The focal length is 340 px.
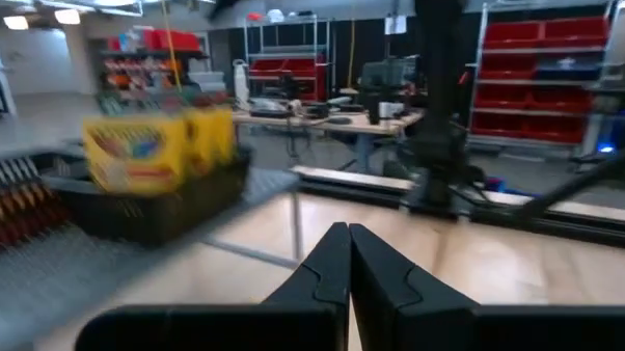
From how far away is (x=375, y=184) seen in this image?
0.752 meters

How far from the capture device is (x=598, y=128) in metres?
3.185

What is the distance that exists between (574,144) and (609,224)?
3.714 m

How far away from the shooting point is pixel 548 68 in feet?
11.354

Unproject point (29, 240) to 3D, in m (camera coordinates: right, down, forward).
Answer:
(-0.236, 0.054, 0.281)

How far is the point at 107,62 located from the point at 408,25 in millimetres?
3425

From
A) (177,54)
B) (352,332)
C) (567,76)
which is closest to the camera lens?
(352,332)

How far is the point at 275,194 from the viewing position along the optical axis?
39.7cm

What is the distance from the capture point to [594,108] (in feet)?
10.406

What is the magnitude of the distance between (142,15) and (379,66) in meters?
3.679

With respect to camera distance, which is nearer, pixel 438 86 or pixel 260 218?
pixel 438 86

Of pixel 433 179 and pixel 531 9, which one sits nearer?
pixel 433 179

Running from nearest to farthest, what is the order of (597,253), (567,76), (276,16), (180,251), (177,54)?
(180,251)
(597,253)
(177,54)
(567,76)
(276,16)

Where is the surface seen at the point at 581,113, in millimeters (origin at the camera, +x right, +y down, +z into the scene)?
(2759, -632, 3372)

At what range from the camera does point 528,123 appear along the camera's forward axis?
3.635 m

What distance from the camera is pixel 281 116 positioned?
2.243 meters

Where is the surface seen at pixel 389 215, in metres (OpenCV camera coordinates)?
(0.148, 0.077, 0.639)

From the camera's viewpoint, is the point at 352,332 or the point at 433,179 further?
the point at 433,179

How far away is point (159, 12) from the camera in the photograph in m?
4.599

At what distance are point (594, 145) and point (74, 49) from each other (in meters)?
6.259

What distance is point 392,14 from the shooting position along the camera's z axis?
4313mm

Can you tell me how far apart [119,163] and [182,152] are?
56 millimetres

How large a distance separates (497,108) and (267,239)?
3941 millimetres
